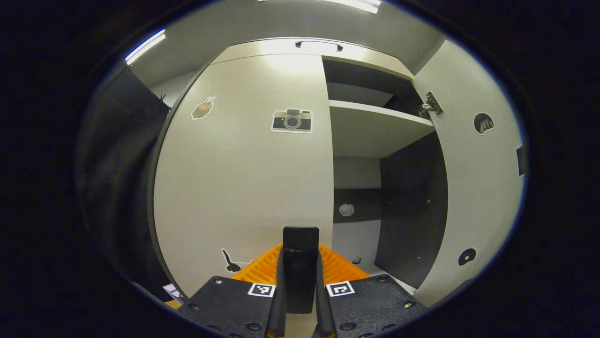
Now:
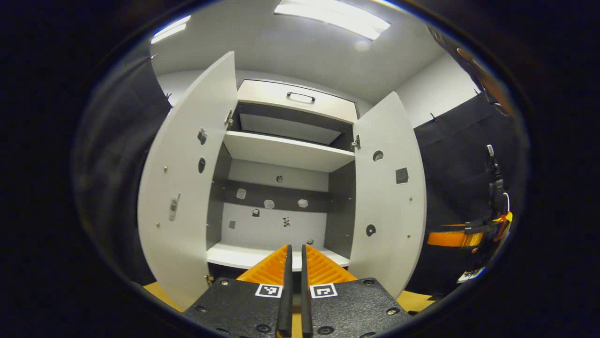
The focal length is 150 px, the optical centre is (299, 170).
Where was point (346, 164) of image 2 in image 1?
[412, 142]
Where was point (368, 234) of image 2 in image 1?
[461, 261]
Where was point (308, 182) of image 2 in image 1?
[349, 176]
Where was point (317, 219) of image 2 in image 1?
[367, 231]
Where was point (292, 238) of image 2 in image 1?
hidden
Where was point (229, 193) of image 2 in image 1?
hidden
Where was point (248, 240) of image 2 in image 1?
hidden
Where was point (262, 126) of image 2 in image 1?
hidden
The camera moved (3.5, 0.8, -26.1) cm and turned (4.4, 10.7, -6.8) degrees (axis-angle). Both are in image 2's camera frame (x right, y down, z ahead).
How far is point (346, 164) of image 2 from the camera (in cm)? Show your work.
In image 1: (412, 142)
Lens distortion: too large to triangulate
Depth by eye: about 62.8 cm
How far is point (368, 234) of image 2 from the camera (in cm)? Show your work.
In image 1: (461, 261)
Lens distortion: too large to triangulate
Depth by eye: about 37.6 cm
